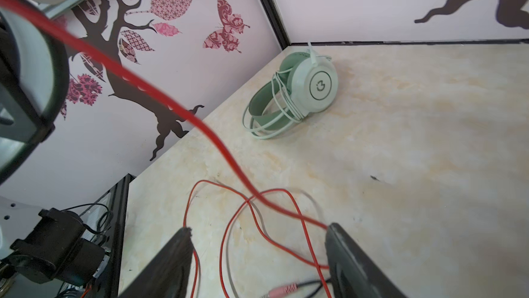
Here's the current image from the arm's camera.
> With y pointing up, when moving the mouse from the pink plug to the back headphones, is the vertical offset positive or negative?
positive
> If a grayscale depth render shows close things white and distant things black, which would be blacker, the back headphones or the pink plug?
the back headphones
